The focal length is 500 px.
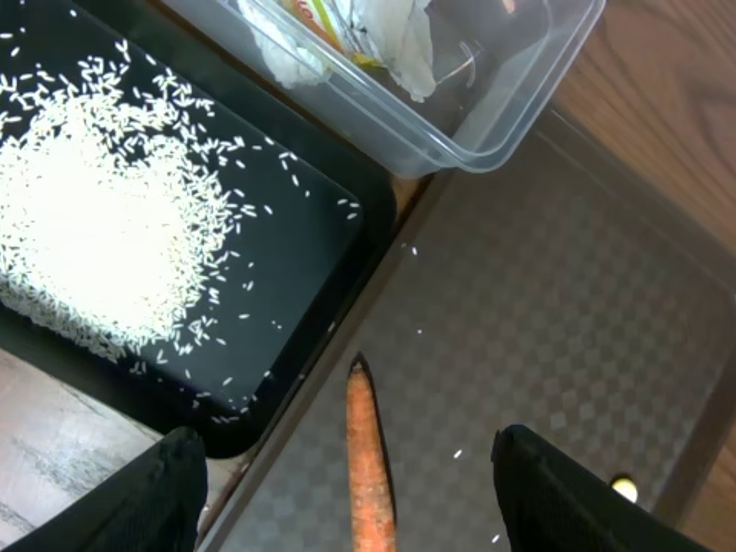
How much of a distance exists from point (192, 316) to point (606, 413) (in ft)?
1.000

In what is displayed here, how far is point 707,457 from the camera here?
0.389 meters

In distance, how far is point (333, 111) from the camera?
29.2 centimetres

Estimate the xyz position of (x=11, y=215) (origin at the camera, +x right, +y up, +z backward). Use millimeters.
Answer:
(-204, 35, -273)

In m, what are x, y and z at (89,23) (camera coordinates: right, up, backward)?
(-0.164, 0.149, -0.284)

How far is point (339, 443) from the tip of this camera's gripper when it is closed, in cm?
24.0

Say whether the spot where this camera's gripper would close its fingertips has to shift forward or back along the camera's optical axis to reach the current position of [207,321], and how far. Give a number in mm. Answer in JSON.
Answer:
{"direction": "forward", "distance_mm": 206}

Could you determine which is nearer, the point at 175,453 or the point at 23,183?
the point at 175,453

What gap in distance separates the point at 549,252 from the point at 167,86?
0.279 m

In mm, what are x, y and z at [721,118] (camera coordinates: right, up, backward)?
(283, 126, -410)

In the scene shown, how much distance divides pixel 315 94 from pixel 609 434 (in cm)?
32.0

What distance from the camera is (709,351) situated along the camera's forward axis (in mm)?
402

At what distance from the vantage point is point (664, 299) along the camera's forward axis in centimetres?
39.2

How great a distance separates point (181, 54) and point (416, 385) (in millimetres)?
256

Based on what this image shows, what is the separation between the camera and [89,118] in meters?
0.284

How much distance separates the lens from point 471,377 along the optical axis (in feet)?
1.143

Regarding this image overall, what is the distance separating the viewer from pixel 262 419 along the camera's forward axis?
0.988 ft

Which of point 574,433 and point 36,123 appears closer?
point 36,123

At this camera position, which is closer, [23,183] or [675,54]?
[23,183]

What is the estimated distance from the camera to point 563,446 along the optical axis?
0.368 meters

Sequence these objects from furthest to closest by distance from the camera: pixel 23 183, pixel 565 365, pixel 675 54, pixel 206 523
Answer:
pixel 675 54 > pixel 565 365 > pixel 206 523 > pixel 23 183

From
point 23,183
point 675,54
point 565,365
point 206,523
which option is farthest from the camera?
point 675,54

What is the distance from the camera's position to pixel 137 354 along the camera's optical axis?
11.44 inches

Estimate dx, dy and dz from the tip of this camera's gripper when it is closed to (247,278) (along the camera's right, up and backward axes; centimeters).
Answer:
(-7.0, 3.2, -21.3)

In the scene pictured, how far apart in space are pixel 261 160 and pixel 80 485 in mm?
225

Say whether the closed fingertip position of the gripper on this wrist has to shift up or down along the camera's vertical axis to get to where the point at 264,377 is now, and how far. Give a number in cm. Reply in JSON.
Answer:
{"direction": "down", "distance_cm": 3.0}

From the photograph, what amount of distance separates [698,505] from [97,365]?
454mm
